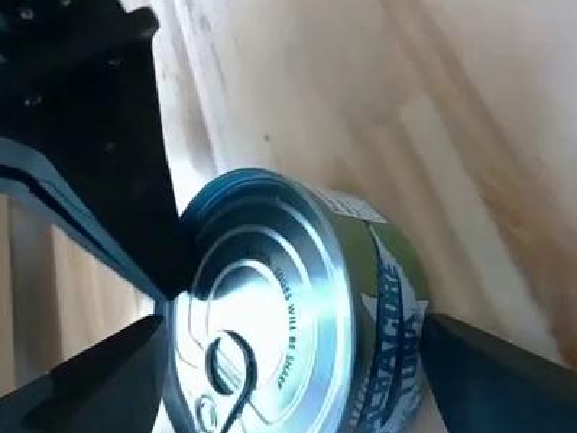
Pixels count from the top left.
The three-part move needed to put the fingertips on the green-labelled albacore tuna tin seen at (294, 380) is 0.1 inches left, 0.3 inches down and 0.3 inches back.
